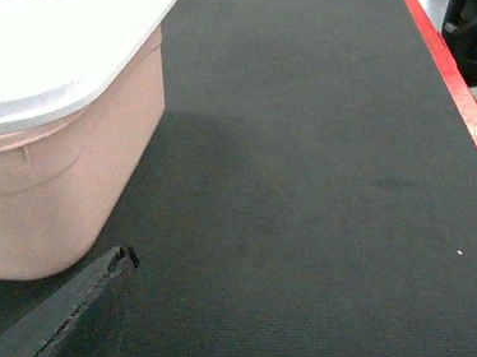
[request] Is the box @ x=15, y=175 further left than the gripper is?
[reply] yes
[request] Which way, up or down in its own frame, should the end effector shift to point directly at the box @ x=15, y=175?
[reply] down
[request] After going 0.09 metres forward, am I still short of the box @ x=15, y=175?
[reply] yes
